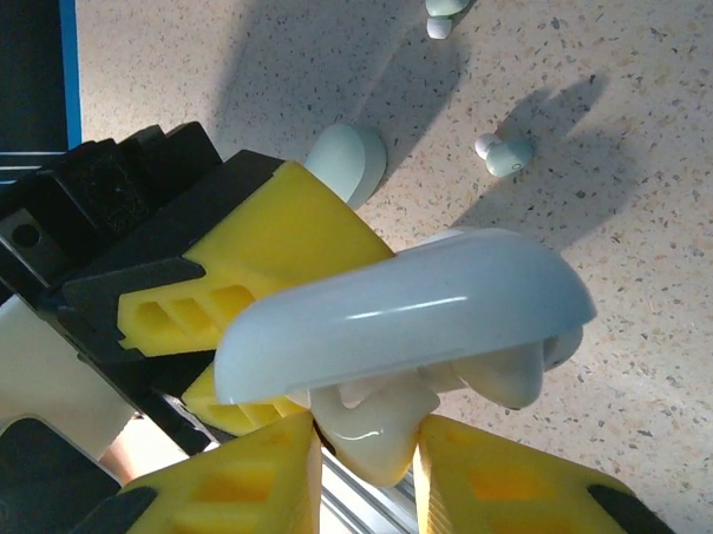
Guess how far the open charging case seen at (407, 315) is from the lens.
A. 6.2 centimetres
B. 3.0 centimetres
A. 6.2 centimetres
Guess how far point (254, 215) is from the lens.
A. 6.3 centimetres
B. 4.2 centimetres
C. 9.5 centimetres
C. 9.5 centimetres
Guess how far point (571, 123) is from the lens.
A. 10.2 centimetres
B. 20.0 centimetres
B. 20.0 centimetres
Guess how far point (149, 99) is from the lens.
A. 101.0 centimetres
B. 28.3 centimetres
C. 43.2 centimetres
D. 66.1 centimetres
C. 43.2 centimetres
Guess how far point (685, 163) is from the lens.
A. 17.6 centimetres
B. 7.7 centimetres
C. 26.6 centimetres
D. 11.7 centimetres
A. 17.6 centimetres
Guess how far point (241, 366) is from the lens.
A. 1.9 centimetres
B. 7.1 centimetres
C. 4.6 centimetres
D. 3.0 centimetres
B. 7.1 centimetres
